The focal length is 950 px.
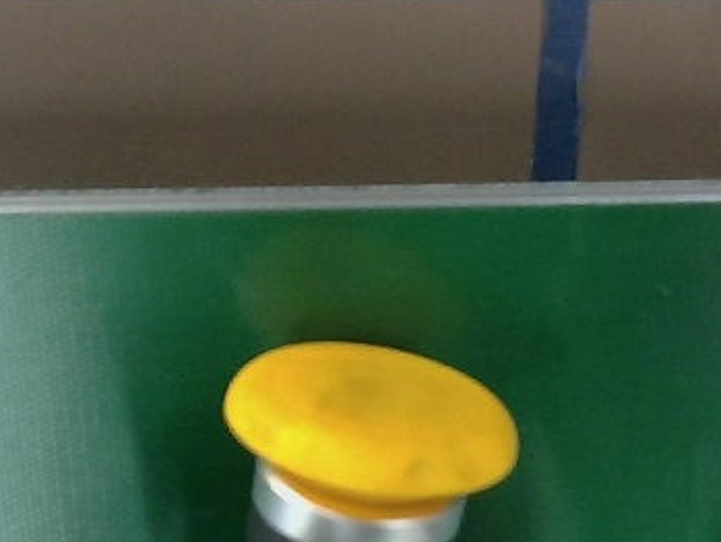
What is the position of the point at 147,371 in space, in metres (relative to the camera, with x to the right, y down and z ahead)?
(-0.032, 0.015, 0.145)

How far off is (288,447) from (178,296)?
30mm

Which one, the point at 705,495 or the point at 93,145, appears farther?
the point at 93,145

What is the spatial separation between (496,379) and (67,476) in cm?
6.9

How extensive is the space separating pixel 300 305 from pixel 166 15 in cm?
8.7

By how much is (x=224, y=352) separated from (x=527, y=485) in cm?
5.3

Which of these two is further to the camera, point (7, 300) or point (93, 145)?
point (93, 145)

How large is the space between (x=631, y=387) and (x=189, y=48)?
0.375 feet

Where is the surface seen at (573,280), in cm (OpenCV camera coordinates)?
(3.2, 0.1, 14.6)

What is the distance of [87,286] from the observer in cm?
14.2

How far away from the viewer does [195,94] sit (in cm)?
20.4

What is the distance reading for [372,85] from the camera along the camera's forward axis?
0.206 m

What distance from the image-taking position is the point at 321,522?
0.128 metres

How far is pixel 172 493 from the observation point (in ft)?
0.485

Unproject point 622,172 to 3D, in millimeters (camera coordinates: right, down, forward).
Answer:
(57, -21, 213)

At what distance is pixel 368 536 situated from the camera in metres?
0.127

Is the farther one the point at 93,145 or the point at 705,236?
the point at 93,145

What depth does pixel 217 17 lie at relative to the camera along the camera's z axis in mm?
202

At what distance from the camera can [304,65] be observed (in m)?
0.205

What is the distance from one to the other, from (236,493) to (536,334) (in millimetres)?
53

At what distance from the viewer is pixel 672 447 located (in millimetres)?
152
